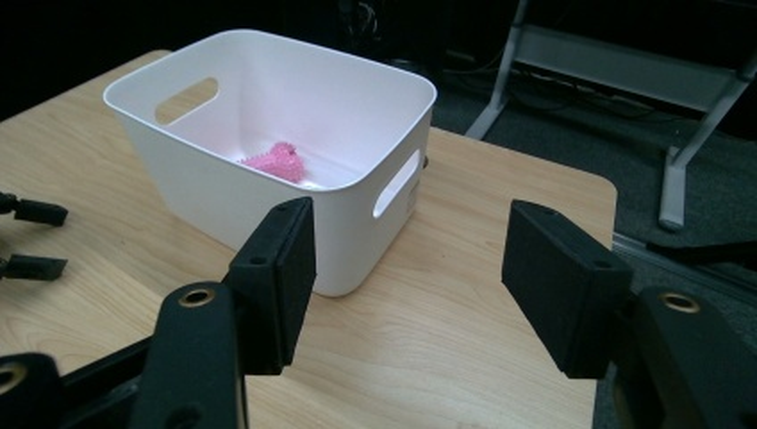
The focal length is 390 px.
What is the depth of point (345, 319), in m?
0.348
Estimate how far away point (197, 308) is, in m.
0.064
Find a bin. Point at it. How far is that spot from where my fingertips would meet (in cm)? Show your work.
Where the fingertips would meet: at (408, 236), depth ≈ 11.2 cm
Bin: at (268, 134), depth ≈ 50.1 cm
Forward = object depth − fingertip depth = 50.1 − 11.2 = 38.9 cm
Right of the fingertips ≈ -15.0 cm
Down from the fingertips ≈ -10.9 cm
Distance = √(forward² + right² + down²) = √(38.9² + (-15.0)² + (-10.9)²) = 43.1 cm
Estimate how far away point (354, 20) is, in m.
1.811
